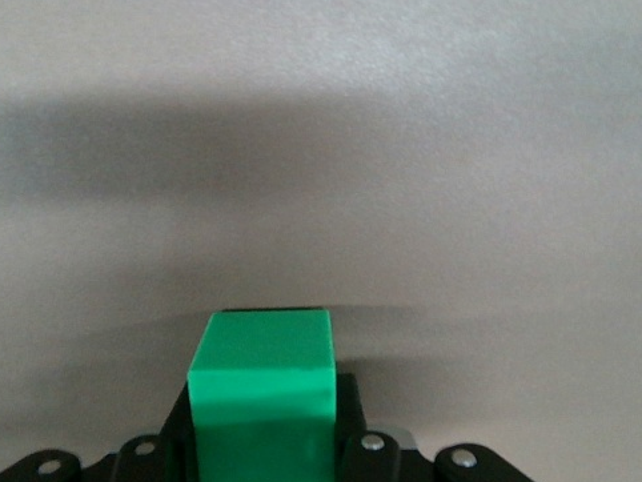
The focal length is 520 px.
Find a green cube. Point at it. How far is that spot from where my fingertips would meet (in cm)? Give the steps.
Where the fingertips would meet: pixel (271, 401), depth ≈ 16.4 cm
Green cube: pixel (263, 370), depth ≈ 12.5 cm
Ahead = object depth - fingertip depth = 12.5 - 16.4 = -3.9 cm
Right of the fingertips ≈ 0.1 cm
Down from the fingertips ≈ -2.2 cm
Straight-line distance = √(ahead² + right² + down²) = √((-3.9)² + 0.1² + (-2.2)²) = 4.5 cm
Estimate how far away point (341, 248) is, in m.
0.150
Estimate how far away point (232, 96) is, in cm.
14.0
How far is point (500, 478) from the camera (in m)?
0.101
